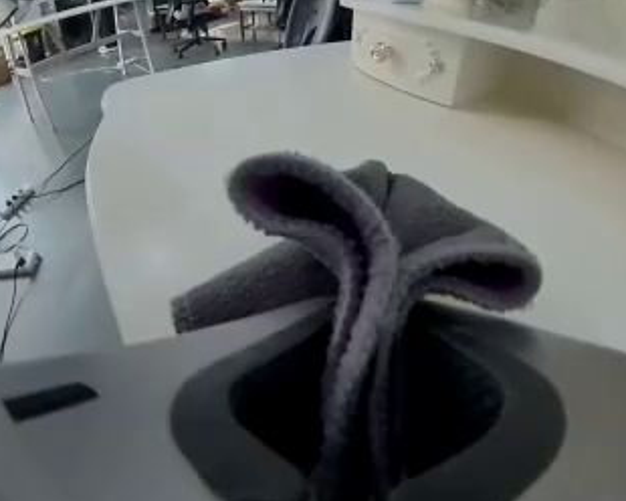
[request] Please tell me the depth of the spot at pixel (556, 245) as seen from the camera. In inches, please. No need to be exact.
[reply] I'd say 6in.
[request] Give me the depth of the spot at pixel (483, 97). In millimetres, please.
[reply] I'd say 269mm.
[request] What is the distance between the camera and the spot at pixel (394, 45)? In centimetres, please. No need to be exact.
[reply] I'd say 26cm.
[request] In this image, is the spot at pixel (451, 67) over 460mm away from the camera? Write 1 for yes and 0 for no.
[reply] 0
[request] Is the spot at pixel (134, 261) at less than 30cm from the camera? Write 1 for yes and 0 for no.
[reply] 1
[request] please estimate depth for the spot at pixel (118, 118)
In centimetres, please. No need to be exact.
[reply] 27cm.
